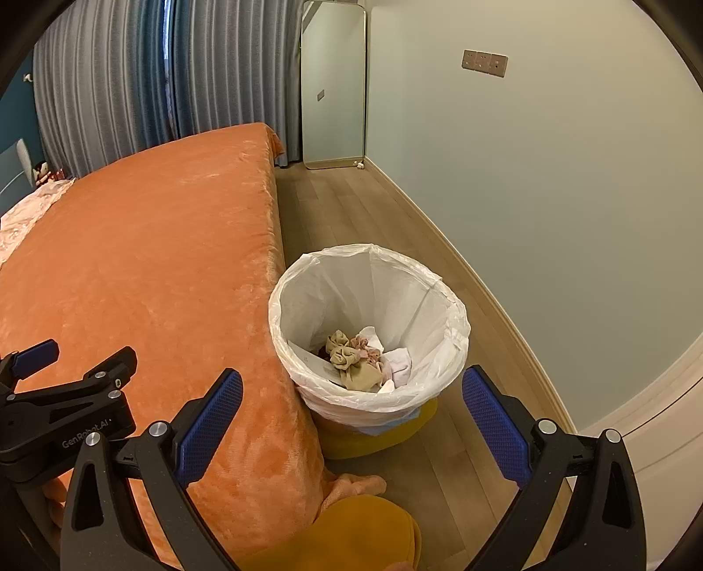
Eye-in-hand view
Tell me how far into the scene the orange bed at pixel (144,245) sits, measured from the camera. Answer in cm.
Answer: about 46.3 centimetres
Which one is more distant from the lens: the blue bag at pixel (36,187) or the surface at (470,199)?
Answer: I'd need a view that shows the blue bag, and this one doesn't.
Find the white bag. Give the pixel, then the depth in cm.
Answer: (456,316), 32.8 centimetres
